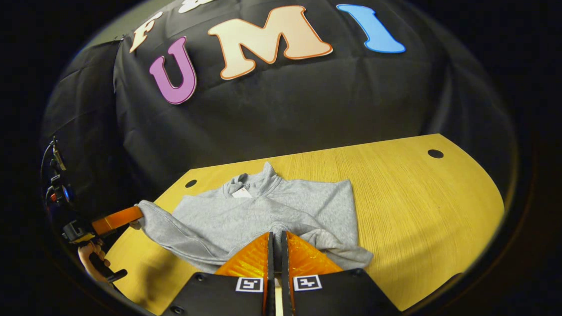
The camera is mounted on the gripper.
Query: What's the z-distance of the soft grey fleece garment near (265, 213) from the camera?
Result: About 28.8 cm.
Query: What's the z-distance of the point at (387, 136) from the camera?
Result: About 48.5 cm.
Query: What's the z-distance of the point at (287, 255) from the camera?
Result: About 9.4 cm.
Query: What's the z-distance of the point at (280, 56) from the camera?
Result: About 40.0 cm.
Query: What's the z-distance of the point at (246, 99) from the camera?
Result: About 49.0 cm.
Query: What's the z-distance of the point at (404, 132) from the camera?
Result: About 46.3 cm.
